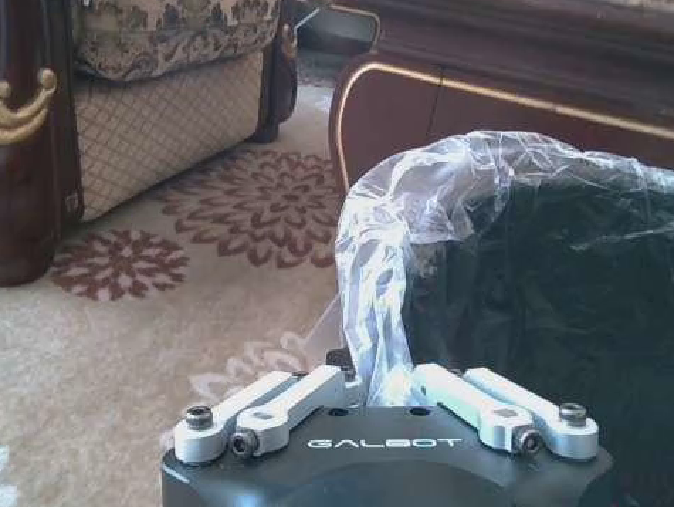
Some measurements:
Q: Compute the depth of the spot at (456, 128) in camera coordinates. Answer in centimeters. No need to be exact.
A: 60 centimeters.
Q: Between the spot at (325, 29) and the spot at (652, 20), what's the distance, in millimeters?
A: 2326 millimeters.
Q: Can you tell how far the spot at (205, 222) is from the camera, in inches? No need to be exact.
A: 42 inches.
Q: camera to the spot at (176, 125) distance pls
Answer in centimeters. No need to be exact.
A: 106 centimeters.
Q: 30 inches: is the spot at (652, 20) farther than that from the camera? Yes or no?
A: No.
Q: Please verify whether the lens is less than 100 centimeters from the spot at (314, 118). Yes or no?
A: No.
